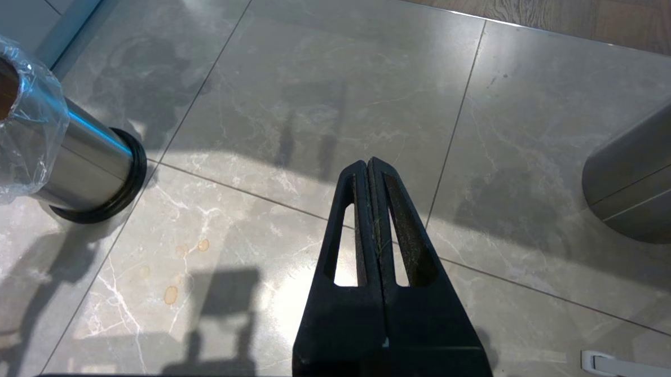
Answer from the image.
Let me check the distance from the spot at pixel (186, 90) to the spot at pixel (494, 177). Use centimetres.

Estimated: 73.3 centimetres.

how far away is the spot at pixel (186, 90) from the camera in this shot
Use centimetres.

87.5 centimetres, roughly.

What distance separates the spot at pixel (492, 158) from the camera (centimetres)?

The camera is 74.8 centimetres from the spot at pixel (492, 158).

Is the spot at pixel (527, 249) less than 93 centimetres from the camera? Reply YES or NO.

YES

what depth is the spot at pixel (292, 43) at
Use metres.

Somewhere near 0.895 metres.

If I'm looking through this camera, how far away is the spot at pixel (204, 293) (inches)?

The camera is 28.0 inches from the spot at pixel (204, 293).

